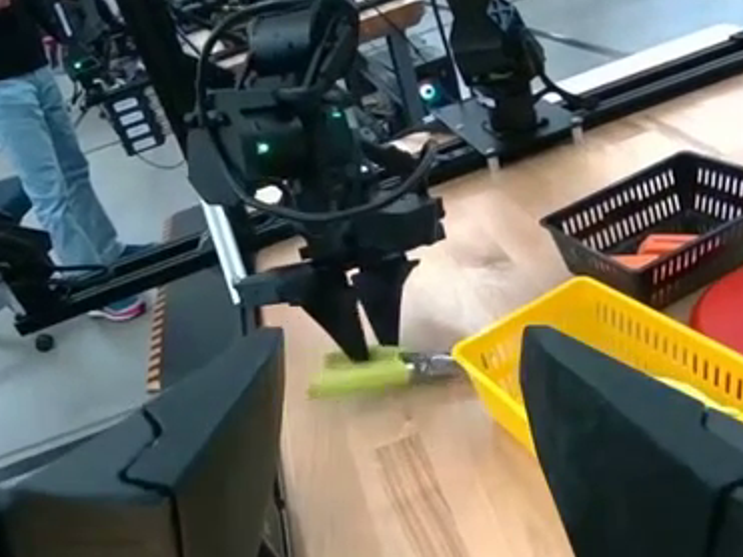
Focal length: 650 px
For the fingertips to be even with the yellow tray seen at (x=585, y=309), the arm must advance 30.8 cm.
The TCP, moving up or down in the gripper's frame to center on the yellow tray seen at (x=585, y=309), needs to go 14.3 cm down.
